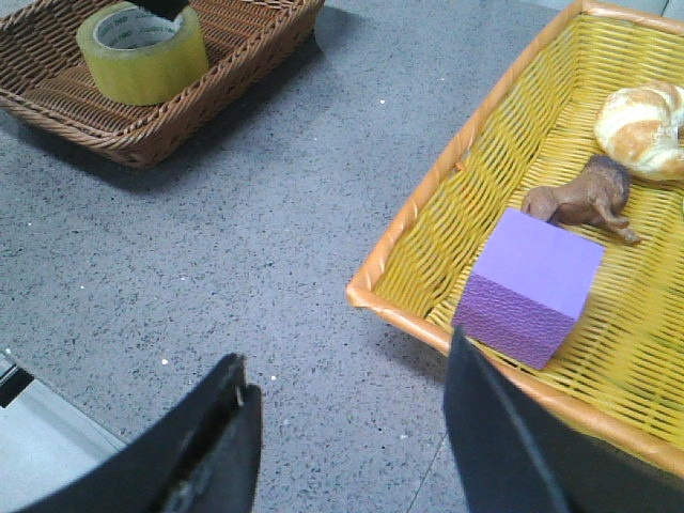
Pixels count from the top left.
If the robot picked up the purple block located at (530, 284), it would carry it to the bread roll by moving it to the right in the frame.
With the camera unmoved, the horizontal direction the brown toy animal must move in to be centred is left.
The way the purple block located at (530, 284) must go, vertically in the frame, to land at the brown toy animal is up.
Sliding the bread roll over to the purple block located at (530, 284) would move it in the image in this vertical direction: down.
